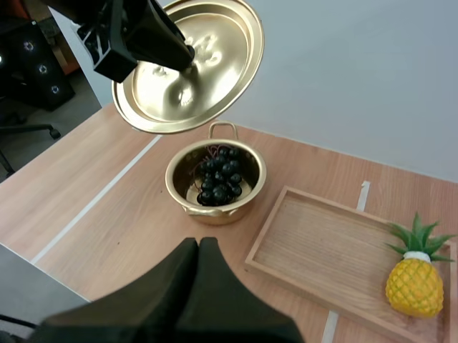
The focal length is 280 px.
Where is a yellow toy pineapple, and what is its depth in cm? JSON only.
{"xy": [413, 291], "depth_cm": 31.6}
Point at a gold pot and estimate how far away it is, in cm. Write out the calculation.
Position in the image: (180, 184)
Opposite edges: (189, 146), (247, 210)
Apparent size = √((247 − 189)² + (210 − 146)²) = 86 px
Real size ≈ 15.7 cm
Distance from the camera = focal length × real size ÷ apparent size = 280 × 15.7 ÷ 86 = 51.1 cm
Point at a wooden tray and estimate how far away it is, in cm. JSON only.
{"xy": [320, 246], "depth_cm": 42.0}
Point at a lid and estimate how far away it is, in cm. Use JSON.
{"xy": [159, 99], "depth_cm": 30.0}
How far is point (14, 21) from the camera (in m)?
1.753
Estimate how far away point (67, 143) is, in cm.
65.1
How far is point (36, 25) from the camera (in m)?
1.791
